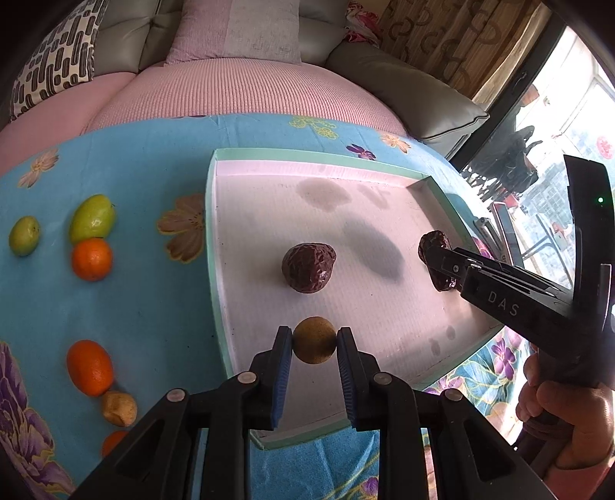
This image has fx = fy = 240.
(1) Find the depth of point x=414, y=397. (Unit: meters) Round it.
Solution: That's 0.06 meters.
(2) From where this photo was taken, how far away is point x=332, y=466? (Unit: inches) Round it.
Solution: The depth is 5 inches.
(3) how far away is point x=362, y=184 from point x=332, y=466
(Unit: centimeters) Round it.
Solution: It comes to 28 centimeters.
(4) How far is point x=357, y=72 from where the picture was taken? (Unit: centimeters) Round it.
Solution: The depth is 57 centimeters.
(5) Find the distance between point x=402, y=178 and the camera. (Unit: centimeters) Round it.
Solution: Roughly 28 centimeters from the viewpoint.
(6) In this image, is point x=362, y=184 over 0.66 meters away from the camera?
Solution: no
